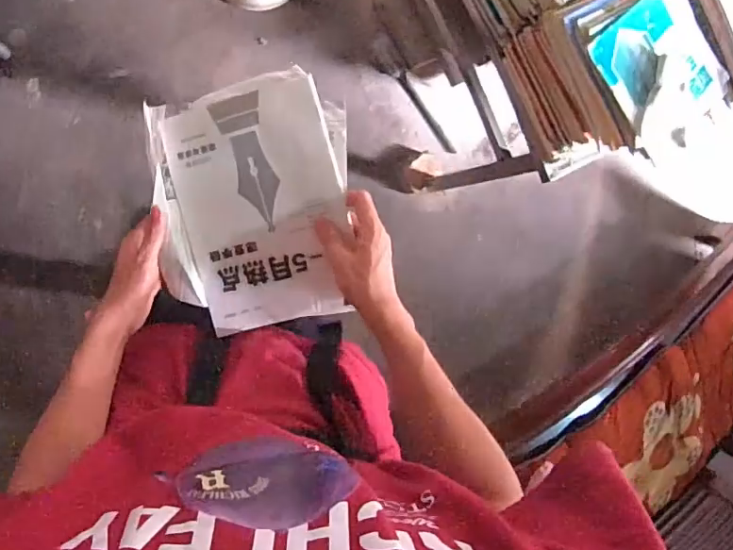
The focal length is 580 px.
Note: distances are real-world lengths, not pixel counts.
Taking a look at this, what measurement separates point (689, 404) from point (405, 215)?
0.915 m

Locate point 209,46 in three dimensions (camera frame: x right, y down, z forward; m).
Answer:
(-0.399, -0.596, 1.387)

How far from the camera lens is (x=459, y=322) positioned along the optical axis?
1.528 meters

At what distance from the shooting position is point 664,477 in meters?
1.271

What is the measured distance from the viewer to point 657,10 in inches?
29.54

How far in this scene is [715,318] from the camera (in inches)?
54.30

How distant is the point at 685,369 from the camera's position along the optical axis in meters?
1.285

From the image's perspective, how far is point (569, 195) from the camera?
1609 millimetres

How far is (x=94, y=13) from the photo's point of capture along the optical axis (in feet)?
4.017

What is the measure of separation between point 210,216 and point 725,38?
0.867 m

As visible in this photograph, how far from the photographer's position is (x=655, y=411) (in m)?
1.245

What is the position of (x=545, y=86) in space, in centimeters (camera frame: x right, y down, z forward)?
(30.3, -28.8, 87.6)

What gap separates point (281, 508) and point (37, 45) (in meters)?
1.328

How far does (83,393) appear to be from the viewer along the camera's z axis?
465mm

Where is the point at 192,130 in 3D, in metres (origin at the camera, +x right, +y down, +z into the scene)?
(-0.188, -0.157, 0.597)
